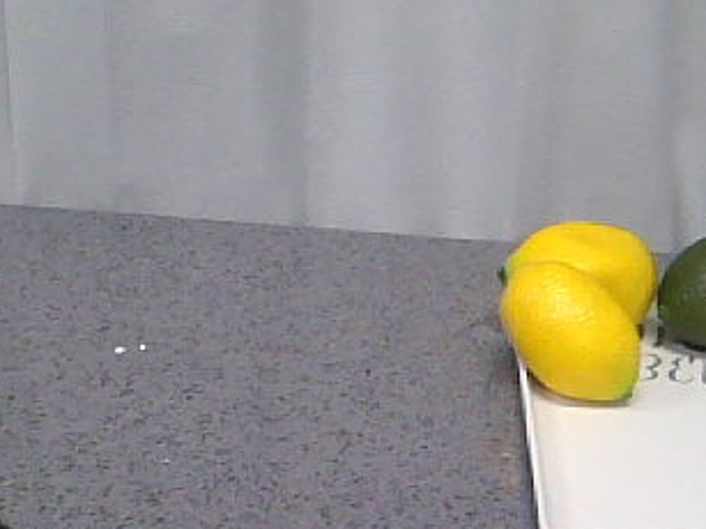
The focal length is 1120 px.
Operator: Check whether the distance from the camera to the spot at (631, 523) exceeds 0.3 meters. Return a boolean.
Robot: true
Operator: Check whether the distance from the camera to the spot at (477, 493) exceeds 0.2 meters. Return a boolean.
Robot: true
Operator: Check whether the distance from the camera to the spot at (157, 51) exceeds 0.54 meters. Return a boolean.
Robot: true
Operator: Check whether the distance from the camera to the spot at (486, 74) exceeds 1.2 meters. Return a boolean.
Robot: false
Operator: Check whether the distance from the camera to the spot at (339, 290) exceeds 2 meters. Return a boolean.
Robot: false
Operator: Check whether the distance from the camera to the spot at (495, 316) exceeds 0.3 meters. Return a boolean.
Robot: true
